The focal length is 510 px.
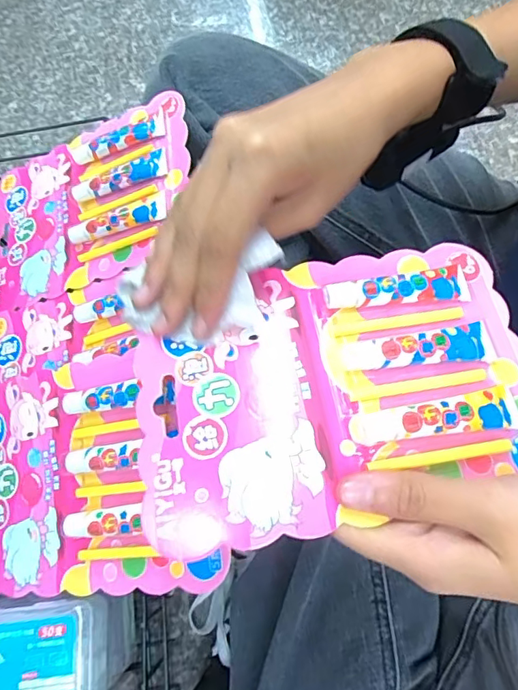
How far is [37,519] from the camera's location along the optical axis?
0.31 meters

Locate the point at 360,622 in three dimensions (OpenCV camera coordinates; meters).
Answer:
(0.065, 0.176, 0.336)

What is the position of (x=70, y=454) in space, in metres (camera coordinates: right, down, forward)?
(-0.106, 0.061, 0.292)

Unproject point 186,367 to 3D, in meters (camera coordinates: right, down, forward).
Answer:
(-0.034, 0.010, 0.242)

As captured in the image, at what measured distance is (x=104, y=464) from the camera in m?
0.28

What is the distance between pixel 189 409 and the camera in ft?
0.77

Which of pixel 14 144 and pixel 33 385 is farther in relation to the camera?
pixel 14 144

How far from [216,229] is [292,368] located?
0.242ft

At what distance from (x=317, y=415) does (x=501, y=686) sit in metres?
0.23

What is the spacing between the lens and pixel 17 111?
0.68 m

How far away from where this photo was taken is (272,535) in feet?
0.69

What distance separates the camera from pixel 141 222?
0.33 m

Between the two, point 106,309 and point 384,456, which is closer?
point 384,456

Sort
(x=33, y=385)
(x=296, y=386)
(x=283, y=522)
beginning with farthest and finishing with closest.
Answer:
1. (x=33, y=385)
2. (x=296, y=386)
3. (x=283, y=522)

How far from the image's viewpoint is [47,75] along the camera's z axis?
0.69 meters

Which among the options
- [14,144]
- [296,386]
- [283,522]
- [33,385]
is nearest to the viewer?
[283,522]

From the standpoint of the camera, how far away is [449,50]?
24.6 cm

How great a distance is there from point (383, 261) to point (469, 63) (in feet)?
0.35

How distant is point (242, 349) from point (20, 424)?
0.17m

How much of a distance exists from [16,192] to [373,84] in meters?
0.29

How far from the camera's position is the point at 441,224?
0.41 m

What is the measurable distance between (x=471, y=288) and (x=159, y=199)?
20.0 centimetres

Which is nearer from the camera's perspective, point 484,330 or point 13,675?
point 484,330
